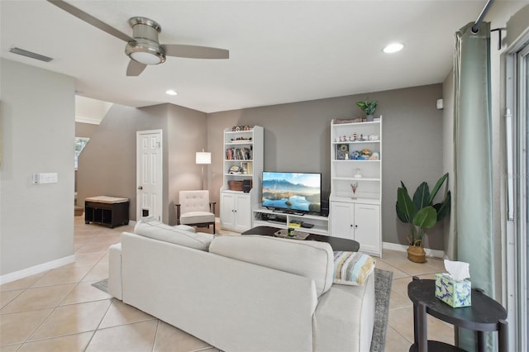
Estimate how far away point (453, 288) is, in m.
1.274
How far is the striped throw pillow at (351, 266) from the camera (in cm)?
152.8
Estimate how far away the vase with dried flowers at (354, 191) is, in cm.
419.7
